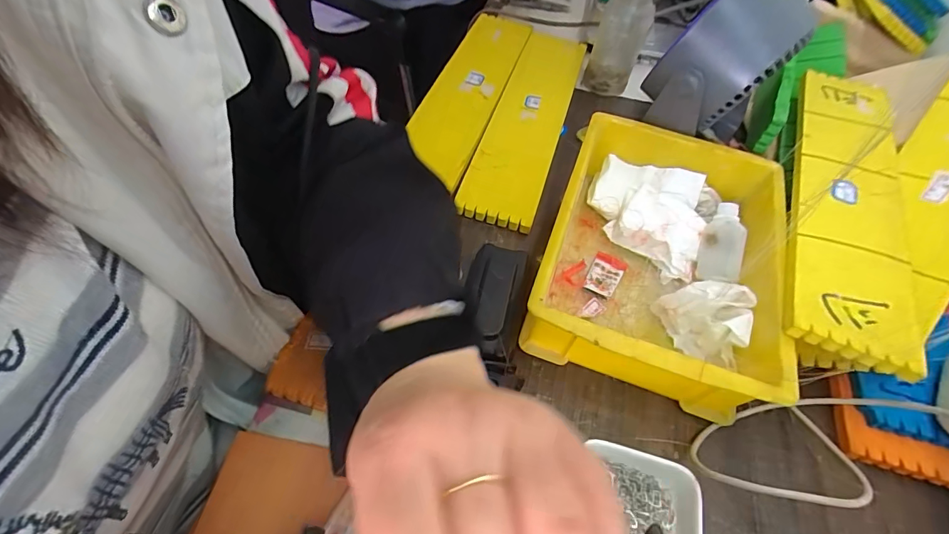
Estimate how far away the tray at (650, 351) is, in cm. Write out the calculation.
Opposite edges: (527, 300), (799, 390)
True span ≈ 24.8 cm
Span in the image = √((799 - 527)² + (390 - 300)²) = 287 px
Focal length ≈ 440 px
Depth = focal length · true span / span in the image = 440 · 24.8 / 287 = 38.0 cm
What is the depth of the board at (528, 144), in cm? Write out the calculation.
Opposite edges: (549, 35), (490, 223)
True span ≈ 23.9 cm
Span in the image = √((549 - 490)² + (223 - 35)²) = 197 px
Depth = focal length · true span / span in the image = 440 · 23.9 / 197 = 53.4 cm
